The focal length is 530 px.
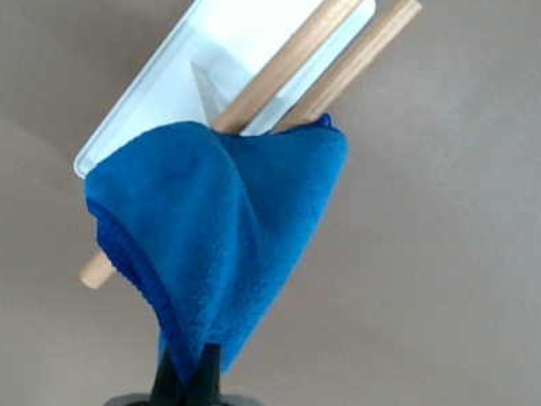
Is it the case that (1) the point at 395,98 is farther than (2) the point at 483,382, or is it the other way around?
(2) the point at 483,382

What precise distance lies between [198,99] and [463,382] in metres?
0.463

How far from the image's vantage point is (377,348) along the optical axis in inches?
22.49

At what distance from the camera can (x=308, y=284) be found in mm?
509

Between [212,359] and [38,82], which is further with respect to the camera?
[38,82]

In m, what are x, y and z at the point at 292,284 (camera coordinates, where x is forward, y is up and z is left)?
(0.504, -0.077, -0.019)

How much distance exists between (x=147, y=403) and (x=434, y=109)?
0.389 meters

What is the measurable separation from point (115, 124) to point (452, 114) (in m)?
0.278

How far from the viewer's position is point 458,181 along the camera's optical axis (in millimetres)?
490

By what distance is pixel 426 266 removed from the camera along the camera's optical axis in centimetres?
53.2

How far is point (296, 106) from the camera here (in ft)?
1.032

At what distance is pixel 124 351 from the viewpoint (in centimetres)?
49.8

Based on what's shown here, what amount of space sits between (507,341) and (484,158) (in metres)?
0.244

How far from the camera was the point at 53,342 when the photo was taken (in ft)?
1.558

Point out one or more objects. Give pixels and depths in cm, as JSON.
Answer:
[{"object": "towel", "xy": [220, 223], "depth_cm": 15.7}, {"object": "tray", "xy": [240, 7], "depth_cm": 36.8}, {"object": "rods", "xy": [331, 4], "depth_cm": 25.5}]

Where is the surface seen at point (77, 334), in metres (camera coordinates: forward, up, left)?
(0.477, -0.123, 0.180)

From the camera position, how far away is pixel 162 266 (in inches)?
5.46

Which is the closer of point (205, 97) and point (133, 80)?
point (205, 97)
